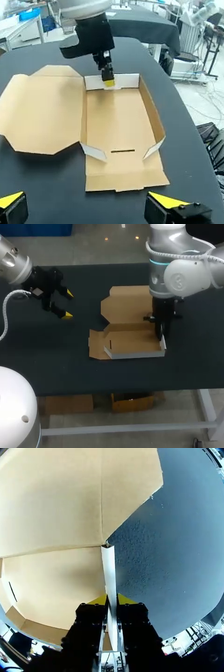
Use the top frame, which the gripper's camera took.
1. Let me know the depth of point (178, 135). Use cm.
34 cm.
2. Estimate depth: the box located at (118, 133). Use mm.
335 mm.
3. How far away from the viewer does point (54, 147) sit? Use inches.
10 in.
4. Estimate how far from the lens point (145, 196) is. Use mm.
243 mm.
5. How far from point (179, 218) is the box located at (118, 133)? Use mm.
271 mm.
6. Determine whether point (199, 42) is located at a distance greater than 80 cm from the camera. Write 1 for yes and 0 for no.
1
